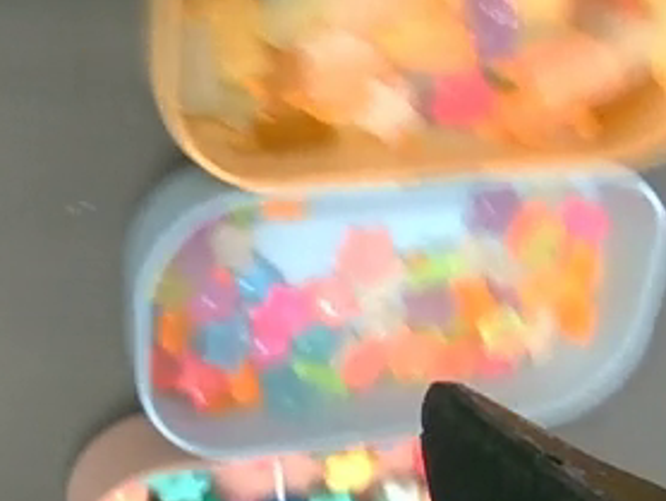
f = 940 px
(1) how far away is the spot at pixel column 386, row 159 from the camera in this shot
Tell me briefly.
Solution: Somewhere near 0.313 metres.
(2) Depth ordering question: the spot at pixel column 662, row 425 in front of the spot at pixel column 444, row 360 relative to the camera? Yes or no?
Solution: no
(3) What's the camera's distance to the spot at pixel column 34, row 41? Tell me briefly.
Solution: Approximately 0.285 metres.
